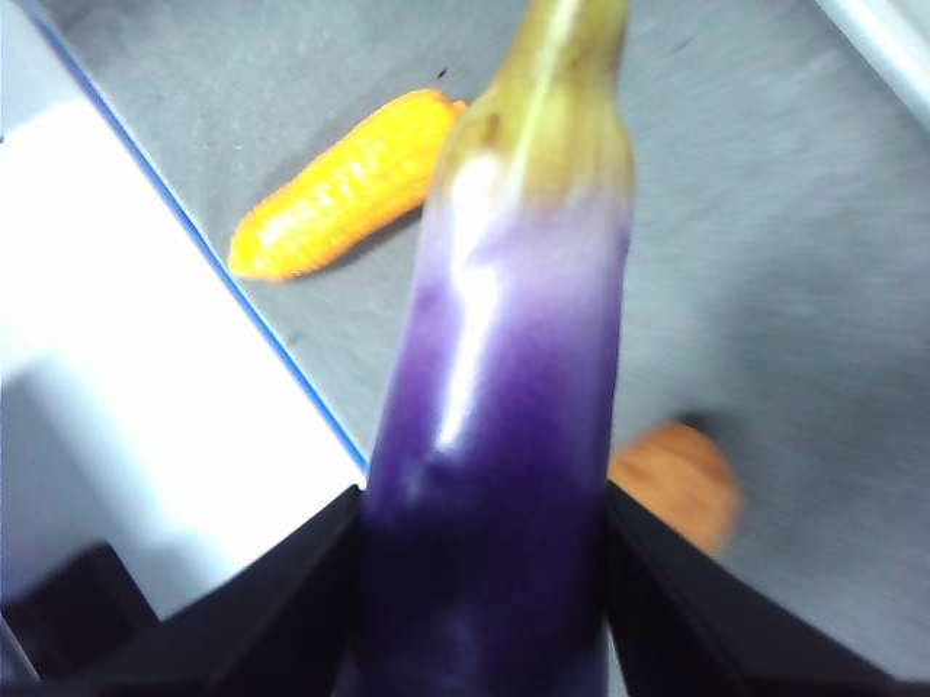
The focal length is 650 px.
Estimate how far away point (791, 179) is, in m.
0.314
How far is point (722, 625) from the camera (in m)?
0.074
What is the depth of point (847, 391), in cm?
30.8
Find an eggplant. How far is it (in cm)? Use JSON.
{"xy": [483, 519], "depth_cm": 8.7}
